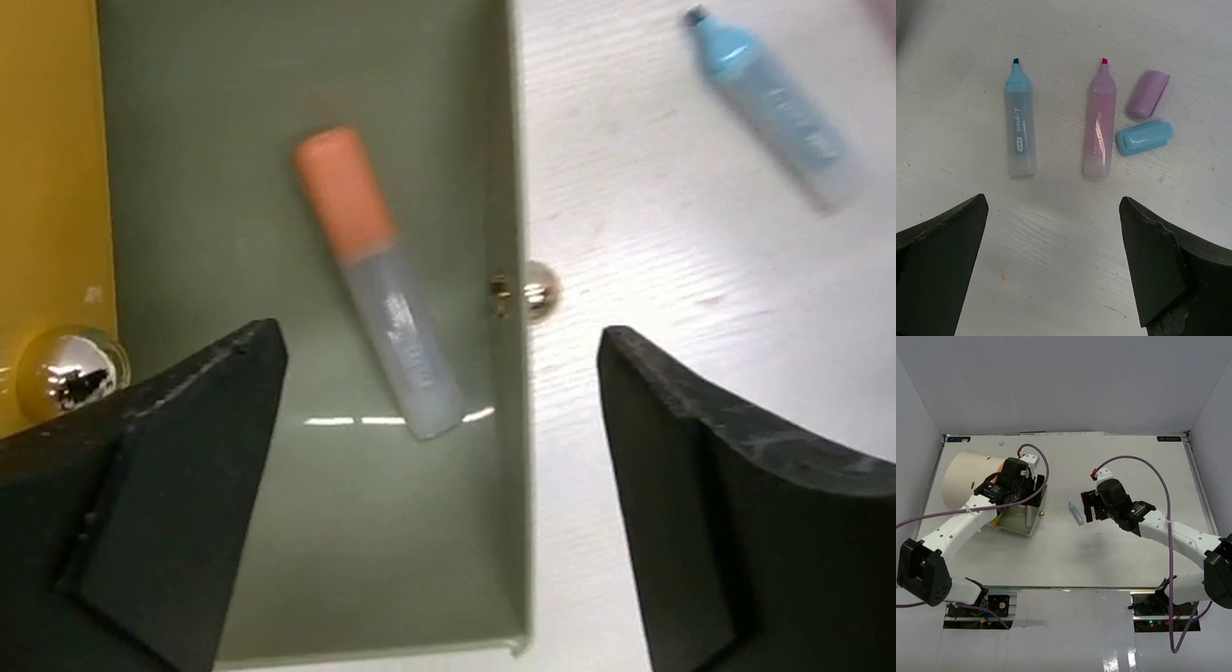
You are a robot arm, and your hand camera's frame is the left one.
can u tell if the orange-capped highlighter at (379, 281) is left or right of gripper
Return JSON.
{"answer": "left"}

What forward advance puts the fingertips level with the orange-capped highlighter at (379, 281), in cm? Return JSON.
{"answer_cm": 8.0}

